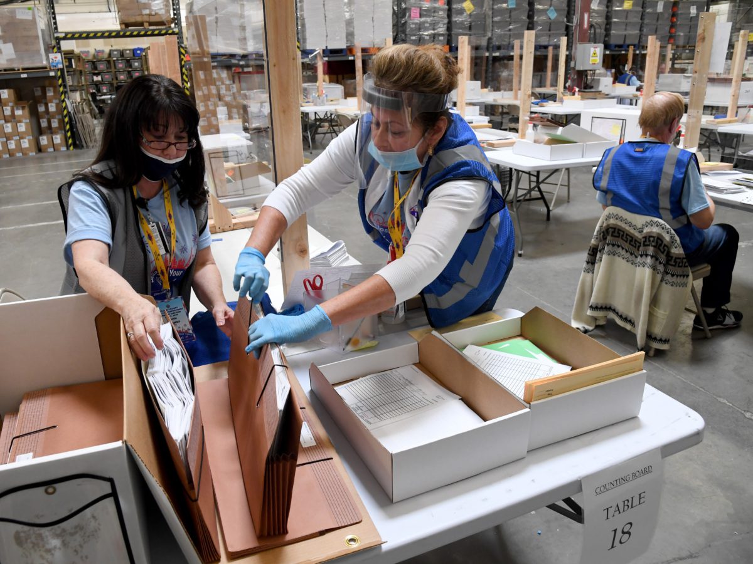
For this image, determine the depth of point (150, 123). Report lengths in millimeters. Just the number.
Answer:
1814
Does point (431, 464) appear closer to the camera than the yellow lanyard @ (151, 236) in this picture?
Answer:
yes
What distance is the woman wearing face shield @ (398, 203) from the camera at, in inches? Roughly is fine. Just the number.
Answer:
73
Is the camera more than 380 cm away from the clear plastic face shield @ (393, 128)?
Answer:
no
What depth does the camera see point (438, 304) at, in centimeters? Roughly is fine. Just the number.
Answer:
180
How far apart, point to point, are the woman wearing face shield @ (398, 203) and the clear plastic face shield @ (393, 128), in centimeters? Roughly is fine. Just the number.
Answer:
19
